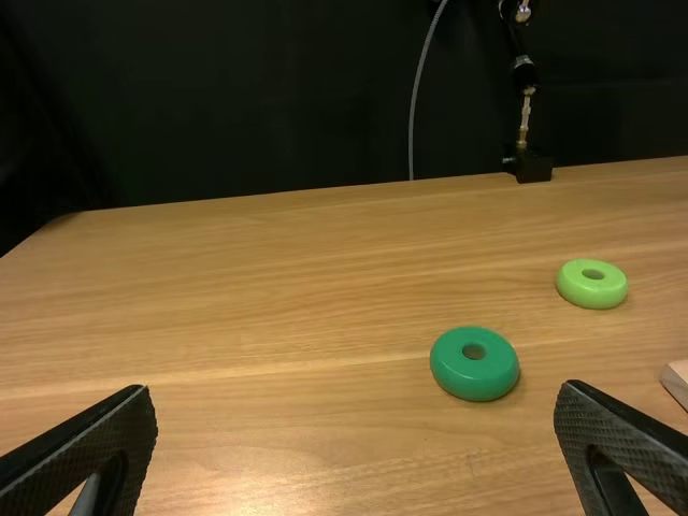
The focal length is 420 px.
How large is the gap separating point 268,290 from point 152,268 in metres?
0.149

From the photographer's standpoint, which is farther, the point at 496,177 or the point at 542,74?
the point at 542,74

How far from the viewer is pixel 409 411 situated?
267 millimetres

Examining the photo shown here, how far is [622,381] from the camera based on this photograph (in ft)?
0.895

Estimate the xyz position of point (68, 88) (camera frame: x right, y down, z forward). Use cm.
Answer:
(-40.8, -24.5, 60.8)

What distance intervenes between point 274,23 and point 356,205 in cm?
28.8

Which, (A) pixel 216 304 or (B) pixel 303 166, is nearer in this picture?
(A) pixel 216 304

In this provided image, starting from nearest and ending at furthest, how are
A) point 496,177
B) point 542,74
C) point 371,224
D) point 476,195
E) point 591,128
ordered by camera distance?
point 371,224 < point 476,195 < point 496,177 < point 542,74 < point 591,128

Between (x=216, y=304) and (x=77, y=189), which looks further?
(x=77, y=189)

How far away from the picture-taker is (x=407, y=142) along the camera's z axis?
68.0 cm

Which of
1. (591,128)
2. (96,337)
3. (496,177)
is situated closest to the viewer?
(96,337)

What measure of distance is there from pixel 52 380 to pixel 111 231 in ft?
0.898

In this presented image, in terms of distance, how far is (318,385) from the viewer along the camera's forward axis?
0.292 meters

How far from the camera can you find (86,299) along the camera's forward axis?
1.345 feet

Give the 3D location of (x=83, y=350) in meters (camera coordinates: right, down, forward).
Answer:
(-0.218, 0.079, 0.344)

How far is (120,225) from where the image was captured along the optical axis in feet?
1.838

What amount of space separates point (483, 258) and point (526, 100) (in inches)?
11.08

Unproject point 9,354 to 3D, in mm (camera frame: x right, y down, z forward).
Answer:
(-283, 82, 348)

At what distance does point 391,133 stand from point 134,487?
2.146 ft

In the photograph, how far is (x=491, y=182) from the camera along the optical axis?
58.7 cm

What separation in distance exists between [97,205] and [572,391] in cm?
77.4

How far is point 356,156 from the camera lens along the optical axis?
0.689 meters

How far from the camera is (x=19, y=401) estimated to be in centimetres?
30.1
